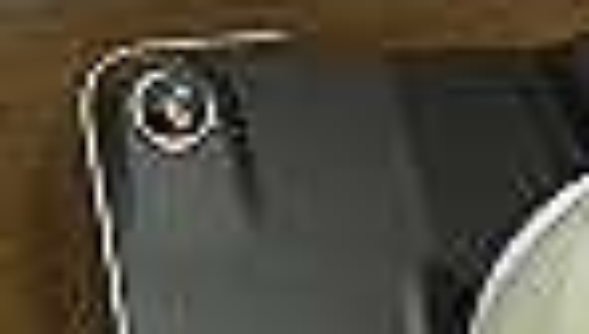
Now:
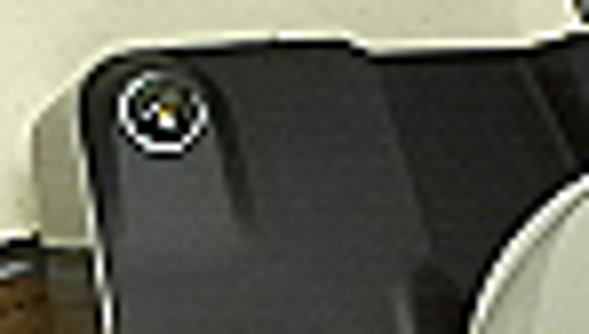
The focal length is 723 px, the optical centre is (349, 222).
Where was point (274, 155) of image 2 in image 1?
[283, 150]
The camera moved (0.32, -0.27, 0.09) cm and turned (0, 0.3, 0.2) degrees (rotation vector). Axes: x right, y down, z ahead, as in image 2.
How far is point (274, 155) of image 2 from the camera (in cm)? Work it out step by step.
Match in image 1: (283, 150)
Lens distortion: small
Corrected for the turn = (283, 150) rotated by (0, -0.3, -0.2) degrees = (279, 150)
Parallax in x = 279 - 274 = 5 px, too small to triangulate
Depth ≈ 50.2 cm
